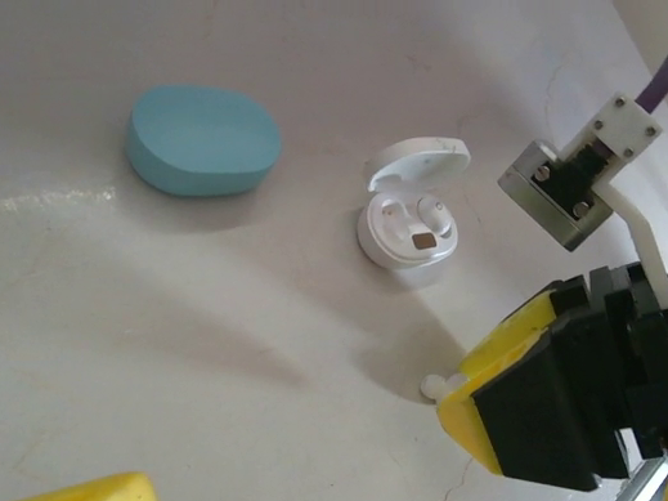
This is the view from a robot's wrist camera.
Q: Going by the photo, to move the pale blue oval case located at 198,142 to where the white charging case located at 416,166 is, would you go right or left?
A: Right
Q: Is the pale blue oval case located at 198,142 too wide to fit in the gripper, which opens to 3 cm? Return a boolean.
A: True
